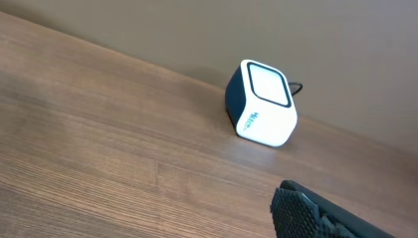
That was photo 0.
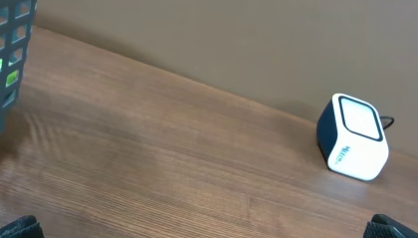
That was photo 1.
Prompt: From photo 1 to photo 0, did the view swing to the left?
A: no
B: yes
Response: A: no

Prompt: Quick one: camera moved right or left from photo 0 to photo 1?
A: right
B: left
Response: B: left

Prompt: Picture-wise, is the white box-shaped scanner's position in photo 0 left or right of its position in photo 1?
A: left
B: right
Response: A: left

